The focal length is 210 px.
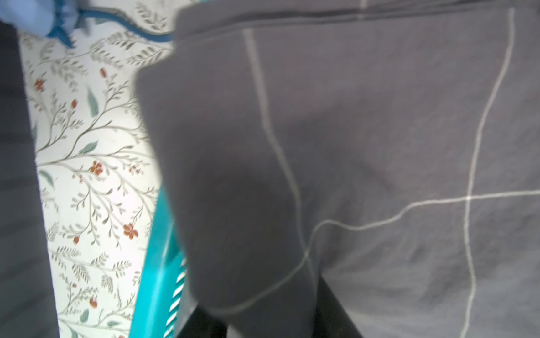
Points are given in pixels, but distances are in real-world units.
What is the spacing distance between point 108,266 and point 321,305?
0.926 ft

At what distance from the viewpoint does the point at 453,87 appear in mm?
73

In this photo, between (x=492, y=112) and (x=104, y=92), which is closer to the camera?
(x=492, y=112)

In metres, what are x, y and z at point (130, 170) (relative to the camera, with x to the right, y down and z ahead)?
(-0.151, 0.001, 0.223)

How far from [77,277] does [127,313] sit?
78 mm

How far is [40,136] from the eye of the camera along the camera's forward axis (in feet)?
0.775

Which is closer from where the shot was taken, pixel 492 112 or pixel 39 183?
pixel 492 112

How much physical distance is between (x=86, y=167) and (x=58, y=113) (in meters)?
0.063

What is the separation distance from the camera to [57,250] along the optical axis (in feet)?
0.847

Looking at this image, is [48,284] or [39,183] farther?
[48,284]

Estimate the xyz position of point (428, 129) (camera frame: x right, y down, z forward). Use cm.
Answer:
(5.6, -1.3, 7.6)

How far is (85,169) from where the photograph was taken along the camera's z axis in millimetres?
233

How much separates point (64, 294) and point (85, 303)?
1.29 inches

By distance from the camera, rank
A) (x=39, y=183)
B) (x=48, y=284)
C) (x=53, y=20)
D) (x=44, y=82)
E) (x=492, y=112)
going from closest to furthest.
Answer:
1. (x=492, y=112)
2. (x=53, y=20)
3. (x=44, y=82)
4. (x=39, y=183)
5. (x=48, y=284)

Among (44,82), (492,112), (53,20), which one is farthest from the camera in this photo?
(44,82)

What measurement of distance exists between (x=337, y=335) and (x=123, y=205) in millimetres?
250

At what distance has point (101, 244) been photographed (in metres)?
0.245

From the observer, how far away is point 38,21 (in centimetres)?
16.9

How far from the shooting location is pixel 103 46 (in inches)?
8.15

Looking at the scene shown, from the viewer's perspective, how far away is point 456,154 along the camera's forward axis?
78 millimetres

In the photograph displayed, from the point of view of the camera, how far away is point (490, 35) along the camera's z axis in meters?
0.070

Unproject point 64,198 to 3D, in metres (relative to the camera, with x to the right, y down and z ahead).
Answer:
(-0.247, 0.033, 0.244)

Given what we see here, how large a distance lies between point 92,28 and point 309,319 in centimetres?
29.7
